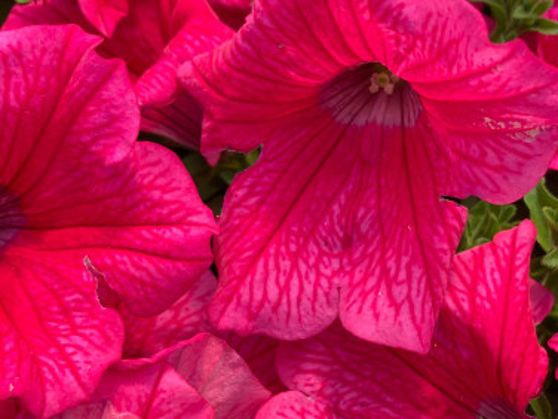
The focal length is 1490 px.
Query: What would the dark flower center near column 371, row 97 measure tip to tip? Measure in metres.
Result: 0.018m or so.
